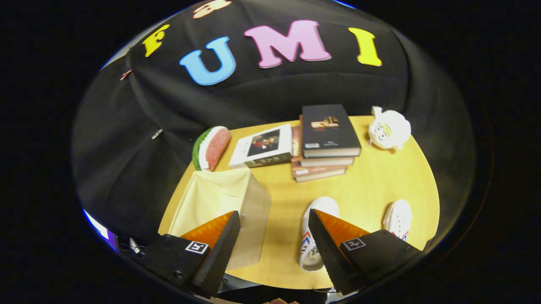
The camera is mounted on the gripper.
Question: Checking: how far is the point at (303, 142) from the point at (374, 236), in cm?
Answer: 35.1 centimetres

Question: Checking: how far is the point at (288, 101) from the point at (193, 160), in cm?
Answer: 61.5 centimetres

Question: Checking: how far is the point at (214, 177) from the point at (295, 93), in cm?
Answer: 62.9 centimetres

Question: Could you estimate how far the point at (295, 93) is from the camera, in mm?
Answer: 678 millimetres

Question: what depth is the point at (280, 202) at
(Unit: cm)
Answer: 40.9 centimetres

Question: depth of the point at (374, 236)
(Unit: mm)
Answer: 63 millimetres

